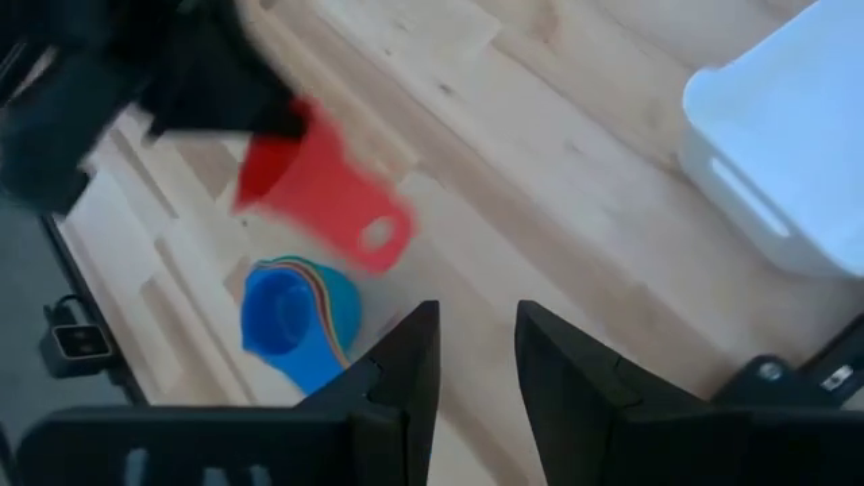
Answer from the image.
Estimate the distance from the fingertips to the white basket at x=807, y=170. Answer in a sentence.
The gap between the jaw tips and the white basket is about 29.2 centimetres.

